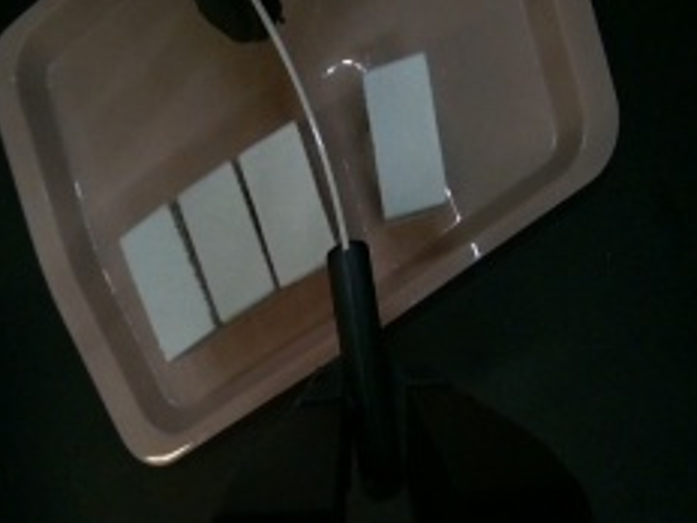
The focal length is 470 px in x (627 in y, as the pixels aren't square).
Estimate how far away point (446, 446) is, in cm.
8.9
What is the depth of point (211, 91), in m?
0.18
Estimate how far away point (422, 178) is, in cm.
14.1
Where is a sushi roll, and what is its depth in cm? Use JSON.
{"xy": [238, 226], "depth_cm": 14.6}
